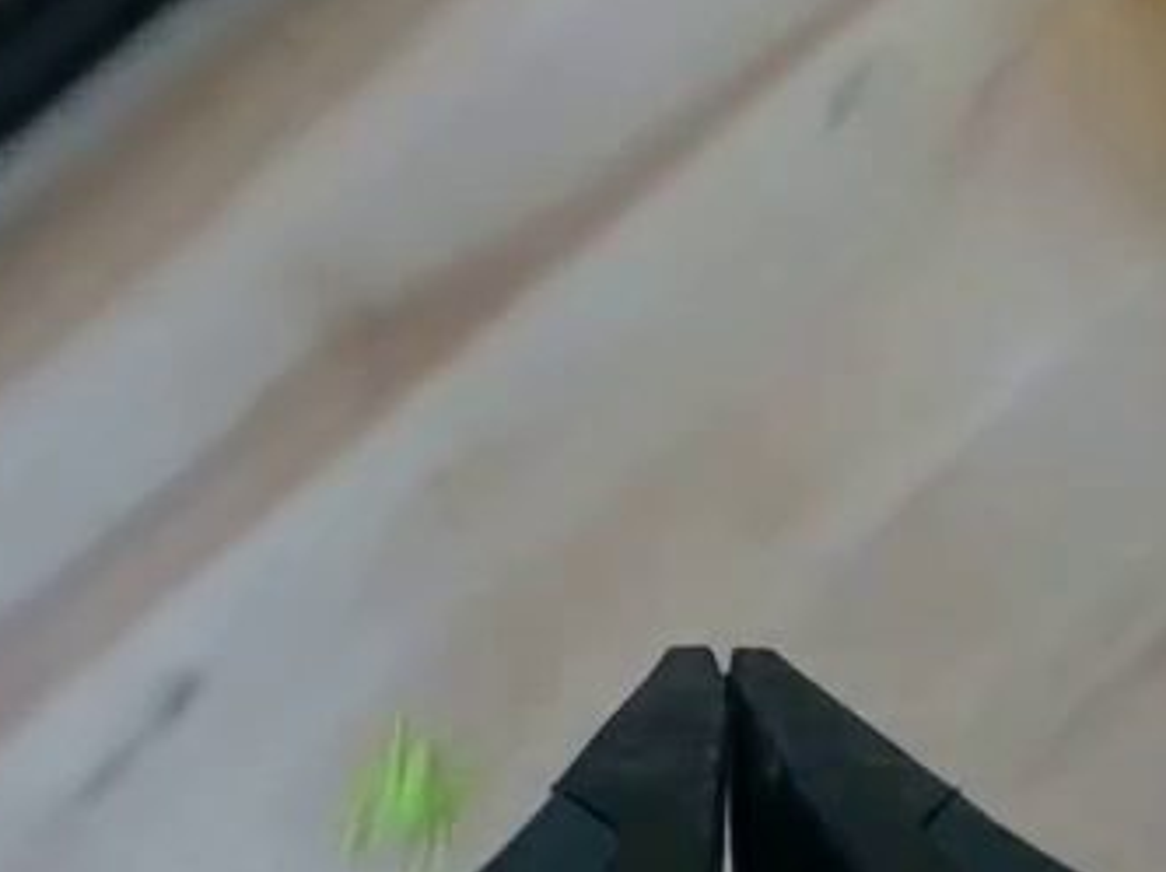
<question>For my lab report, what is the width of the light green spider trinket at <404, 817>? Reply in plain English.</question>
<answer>0.023 m wide.</answer>
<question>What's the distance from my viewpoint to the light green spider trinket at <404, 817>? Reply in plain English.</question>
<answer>Estimated at 0.250 m.</answer>
